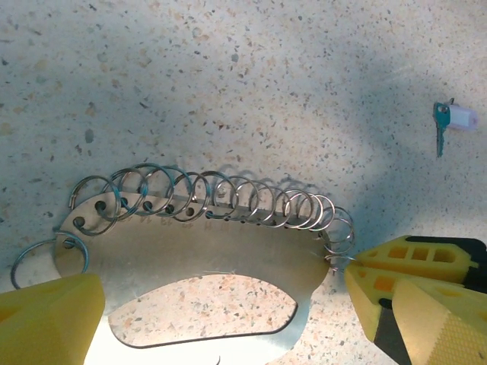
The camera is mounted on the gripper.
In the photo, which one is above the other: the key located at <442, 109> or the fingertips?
In the photo, the key located at <442, 109> is above the fingertips.
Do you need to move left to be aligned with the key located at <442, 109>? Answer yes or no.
No
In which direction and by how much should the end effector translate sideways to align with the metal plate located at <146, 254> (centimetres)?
4 centimetres left, roughly.
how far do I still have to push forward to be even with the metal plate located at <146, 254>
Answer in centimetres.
3 centimetres more.
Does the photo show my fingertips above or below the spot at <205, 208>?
The fingertips appear below the spot at <205, 208> in the photo.
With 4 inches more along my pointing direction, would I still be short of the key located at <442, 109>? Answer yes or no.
Yes
